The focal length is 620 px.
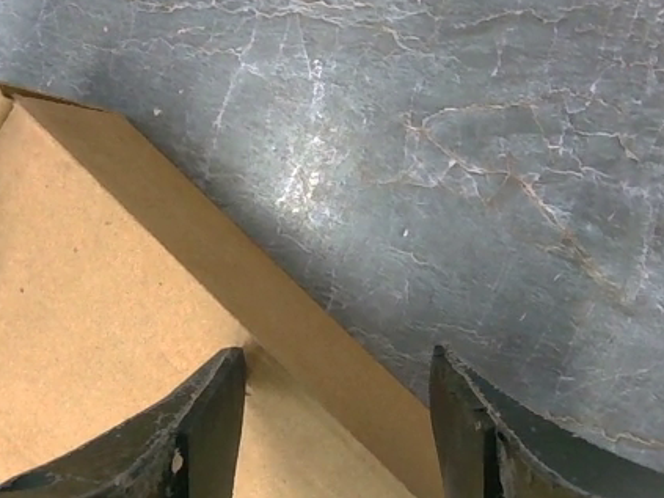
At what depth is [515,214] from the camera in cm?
18.0

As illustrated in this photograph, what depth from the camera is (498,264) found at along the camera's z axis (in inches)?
7.19

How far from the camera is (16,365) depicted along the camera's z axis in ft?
0.557

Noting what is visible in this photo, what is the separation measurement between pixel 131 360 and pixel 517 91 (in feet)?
0.429

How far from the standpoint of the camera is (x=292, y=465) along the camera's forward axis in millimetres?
150

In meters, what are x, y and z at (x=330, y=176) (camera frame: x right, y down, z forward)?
(0.000, -0.022, 0.195)

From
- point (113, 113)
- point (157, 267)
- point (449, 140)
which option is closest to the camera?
point (157, 267)

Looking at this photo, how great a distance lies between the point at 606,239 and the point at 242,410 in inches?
4.41

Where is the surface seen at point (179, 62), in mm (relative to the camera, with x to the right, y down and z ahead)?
(-50, -61, 208)

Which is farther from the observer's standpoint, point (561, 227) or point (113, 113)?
point (113, 113)

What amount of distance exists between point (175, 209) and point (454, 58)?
0.093 meters

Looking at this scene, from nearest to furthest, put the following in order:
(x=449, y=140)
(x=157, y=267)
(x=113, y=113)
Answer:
(x=157, y=267), (x=449, y=140), (x=113, y=113)

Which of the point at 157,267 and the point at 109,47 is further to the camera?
the point at 109,47

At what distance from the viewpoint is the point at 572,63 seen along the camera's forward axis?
0.571 ft

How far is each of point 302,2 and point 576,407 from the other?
0.149 meters

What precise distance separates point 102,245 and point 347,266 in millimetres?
74

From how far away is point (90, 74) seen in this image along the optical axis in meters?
0.217

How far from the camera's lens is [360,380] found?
17.4 centimetres

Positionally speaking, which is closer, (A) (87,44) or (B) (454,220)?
(B) (454,220)

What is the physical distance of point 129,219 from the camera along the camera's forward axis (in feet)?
0.523

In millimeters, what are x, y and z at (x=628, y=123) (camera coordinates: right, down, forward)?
(83, -35, 171)

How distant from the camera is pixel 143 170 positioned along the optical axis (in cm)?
18.8

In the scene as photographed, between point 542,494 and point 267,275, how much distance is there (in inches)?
5.19
